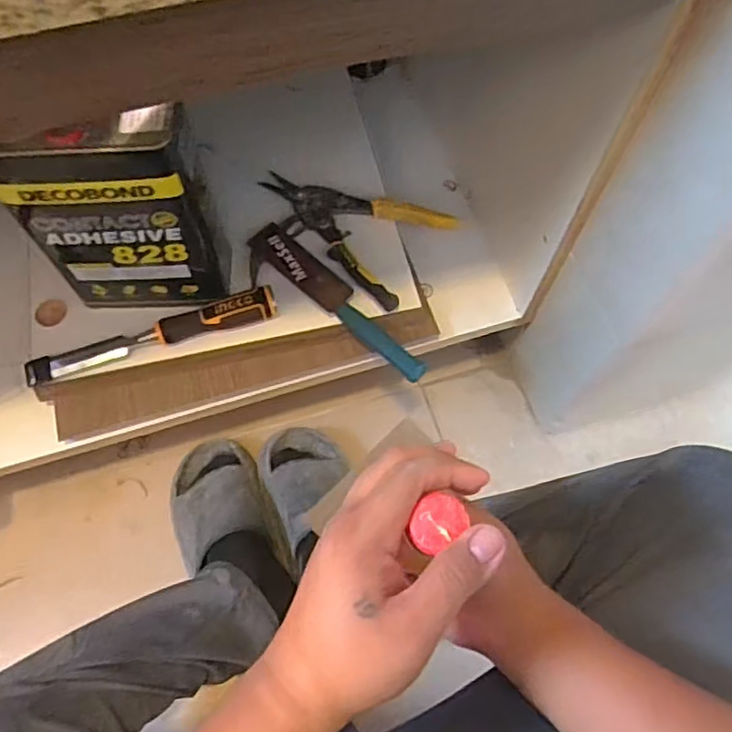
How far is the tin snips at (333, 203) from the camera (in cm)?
74.9
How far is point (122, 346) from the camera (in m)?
0.664
